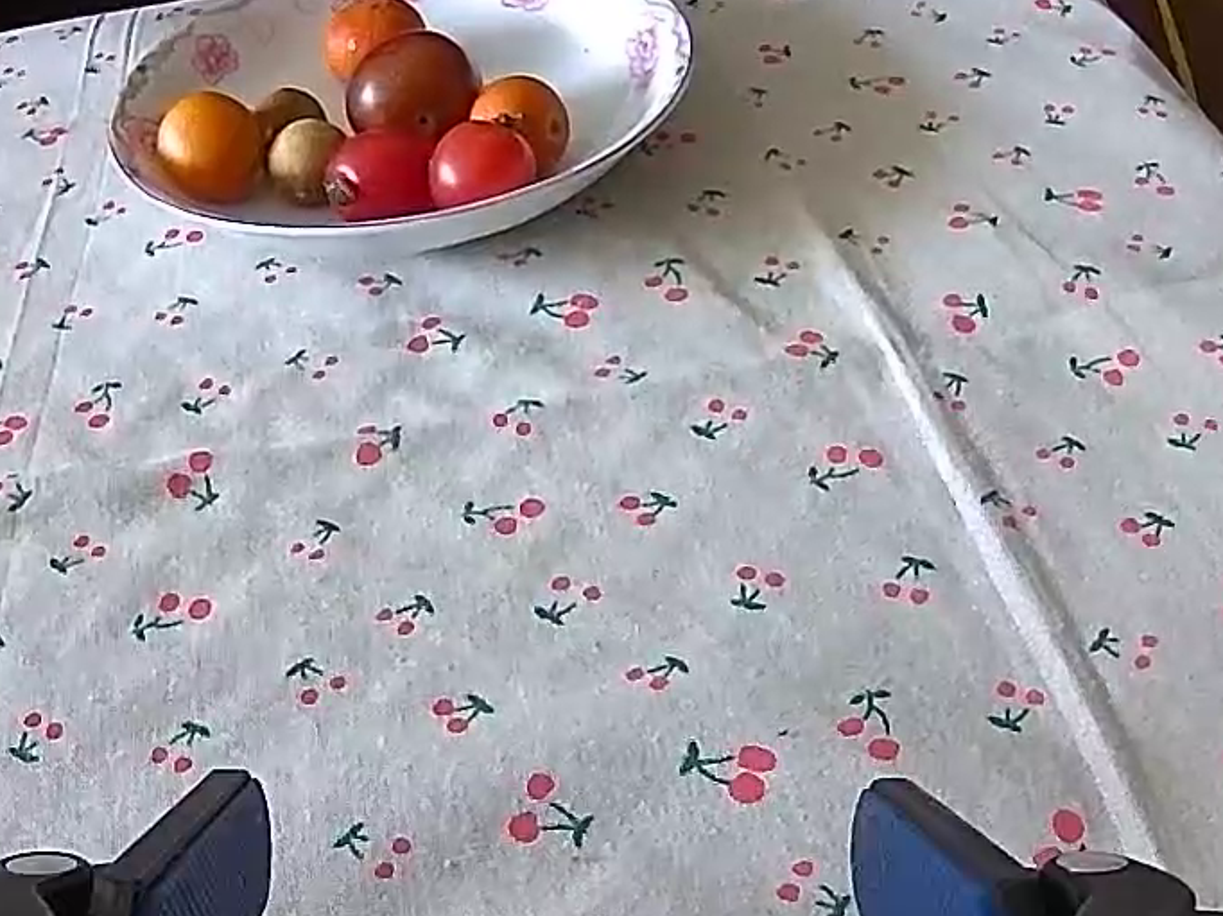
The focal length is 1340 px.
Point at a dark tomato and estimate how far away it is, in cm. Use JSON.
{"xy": [416, 85], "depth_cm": 37.5}
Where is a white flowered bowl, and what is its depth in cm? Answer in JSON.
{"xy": [546, 11], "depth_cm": 44.1}
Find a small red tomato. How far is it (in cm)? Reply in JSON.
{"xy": [476, 156], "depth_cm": 35.1}
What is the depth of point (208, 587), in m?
0.294
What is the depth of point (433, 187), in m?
0.358
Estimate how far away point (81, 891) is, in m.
0.095
